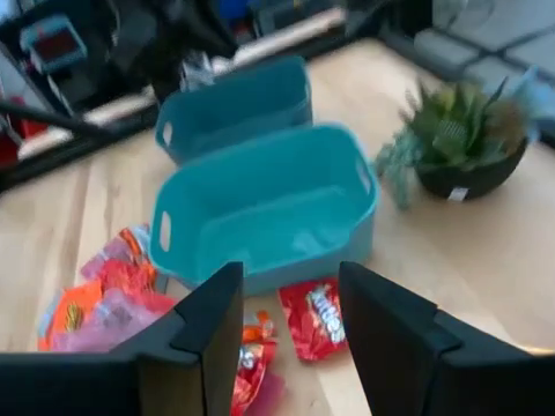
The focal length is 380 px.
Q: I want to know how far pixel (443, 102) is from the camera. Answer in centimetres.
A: 29.7 centimetres
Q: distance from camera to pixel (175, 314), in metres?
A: 0.070 metres
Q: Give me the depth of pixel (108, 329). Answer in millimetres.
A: 342 millimetres
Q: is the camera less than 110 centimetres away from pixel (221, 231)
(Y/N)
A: Y
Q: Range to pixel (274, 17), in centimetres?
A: 242.8 centimetres
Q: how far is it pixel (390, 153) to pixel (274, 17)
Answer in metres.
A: 2.363 metres
